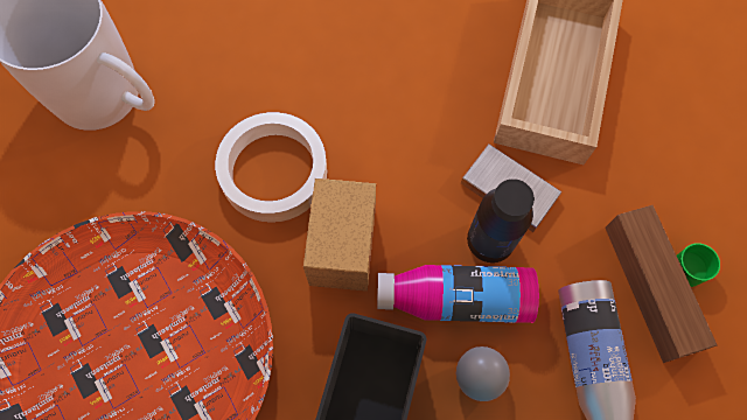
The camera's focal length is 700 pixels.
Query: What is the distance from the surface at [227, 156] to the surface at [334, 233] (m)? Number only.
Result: 0.136
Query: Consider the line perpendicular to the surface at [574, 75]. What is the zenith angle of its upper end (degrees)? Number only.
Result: 0
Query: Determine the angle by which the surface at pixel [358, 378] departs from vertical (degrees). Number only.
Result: 90
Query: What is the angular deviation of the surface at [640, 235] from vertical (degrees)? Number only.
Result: 90
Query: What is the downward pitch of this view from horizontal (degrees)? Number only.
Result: 70
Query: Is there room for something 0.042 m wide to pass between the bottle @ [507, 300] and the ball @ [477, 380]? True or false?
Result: false
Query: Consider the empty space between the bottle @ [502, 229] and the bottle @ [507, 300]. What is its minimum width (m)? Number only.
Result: 0.011
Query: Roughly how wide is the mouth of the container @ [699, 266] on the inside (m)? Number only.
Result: 0.030
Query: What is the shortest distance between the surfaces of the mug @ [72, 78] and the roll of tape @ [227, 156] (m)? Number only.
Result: 0.067
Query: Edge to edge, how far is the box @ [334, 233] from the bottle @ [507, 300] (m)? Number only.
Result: 0.008
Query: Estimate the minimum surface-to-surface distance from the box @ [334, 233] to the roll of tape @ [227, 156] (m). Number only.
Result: 0.004
